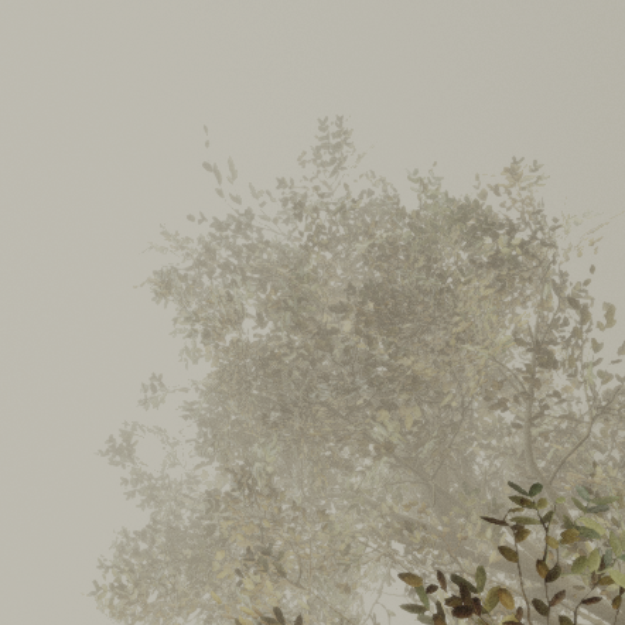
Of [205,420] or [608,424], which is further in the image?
[608,424]

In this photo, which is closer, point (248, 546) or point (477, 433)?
point (248, 546)

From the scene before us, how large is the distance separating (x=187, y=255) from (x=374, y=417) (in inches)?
157

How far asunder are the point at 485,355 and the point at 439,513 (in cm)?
348

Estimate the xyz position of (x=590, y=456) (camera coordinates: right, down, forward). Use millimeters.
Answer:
(4800, 2520, 7990)

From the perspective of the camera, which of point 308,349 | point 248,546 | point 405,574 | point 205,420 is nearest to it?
point 405,574

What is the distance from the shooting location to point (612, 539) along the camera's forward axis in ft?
7.02

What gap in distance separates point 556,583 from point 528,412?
8.70 feet

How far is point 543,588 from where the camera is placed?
6.90 m

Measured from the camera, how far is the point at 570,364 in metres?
5.97

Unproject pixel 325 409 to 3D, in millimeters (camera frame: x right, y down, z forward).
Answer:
(197, 1508, 6886)

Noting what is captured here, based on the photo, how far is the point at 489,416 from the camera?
900 centimetres

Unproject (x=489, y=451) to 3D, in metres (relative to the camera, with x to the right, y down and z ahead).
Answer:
(3.18, 2.53, 8.17)

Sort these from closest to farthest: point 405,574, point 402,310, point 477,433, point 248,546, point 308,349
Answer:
point 405,574, point 248,546, point 308,349, point 402,310, point 477,433

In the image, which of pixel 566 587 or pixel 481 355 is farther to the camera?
pixel 566 587

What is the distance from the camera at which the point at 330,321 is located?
826cm

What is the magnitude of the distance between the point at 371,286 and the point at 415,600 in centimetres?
678

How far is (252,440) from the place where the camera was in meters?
7.48

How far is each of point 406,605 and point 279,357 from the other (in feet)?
12.3

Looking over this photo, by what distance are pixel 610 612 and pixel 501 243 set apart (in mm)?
5242

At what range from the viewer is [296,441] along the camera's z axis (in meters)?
6.77

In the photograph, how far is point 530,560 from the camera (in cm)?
680

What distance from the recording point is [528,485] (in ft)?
26.7
